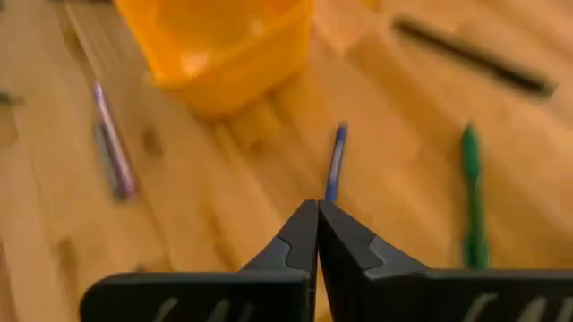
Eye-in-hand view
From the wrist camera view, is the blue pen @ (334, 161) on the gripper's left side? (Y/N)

N

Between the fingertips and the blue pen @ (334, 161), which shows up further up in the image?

the blue pen @ (334, 161)

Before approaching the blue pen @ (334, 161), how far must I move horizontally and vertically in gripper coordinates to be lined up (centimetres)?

right 2 centimetres / down 3 centimetres

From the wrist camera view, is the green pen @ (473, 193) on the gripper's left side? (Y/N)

N

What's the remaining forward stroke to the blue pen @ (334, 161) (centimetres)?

about 12 centimetres

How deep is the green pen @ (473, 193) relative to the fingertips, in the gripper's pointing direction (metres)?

about 0.10 metres

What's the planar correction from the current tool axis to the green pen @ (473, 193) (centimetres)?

right 12 centimetres / down 4 centimetres

